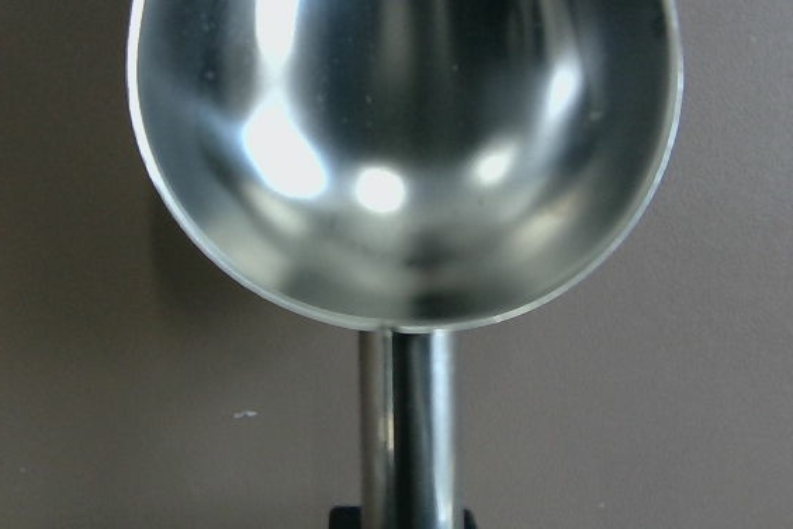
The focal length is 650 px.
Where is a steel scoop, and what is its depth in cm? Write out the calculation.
Position in the image: (404, 61)
Endpoints: (159, 191), (653, 191)
Size in the image = 653 - 159 = 494 px
Actual size ≈ 9.5 cm
Distance = focal length · actual size / size in the image = 650 · 9.5 / 494 = 12.5 cm
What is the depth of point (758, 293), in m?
0.168
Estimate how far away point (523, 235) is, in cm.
12.9
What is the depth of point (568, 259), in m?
0.124
